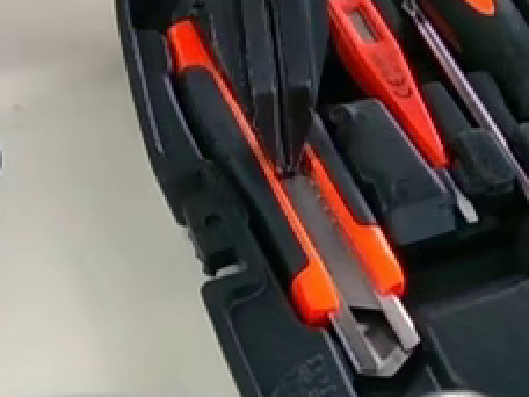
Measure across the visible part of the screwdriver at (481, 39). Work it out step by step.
Real size ≈ 2.2 cm
Opposite edges: (459, 57), (518, 11)
Size in pixels = √((518 − 459)² + (57 − 11)²) = 75 px
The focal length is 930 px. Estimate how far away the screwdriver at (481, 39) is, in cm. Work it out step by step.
Distance = focal length × real size ÷ size in pixels = 930 × 2.2 ÷ 75 = 27.3 cm
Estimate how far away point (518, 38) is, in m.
0.28
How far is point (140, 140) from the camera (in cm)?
28.5
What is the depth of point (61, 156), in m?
0.28
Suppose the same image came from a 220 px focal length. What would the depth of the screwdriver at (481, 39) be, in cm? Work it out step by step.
Distance = focal length × real size ÷ size in pixels = 220 × 2.2 ÷ 75 = 6.5 cm
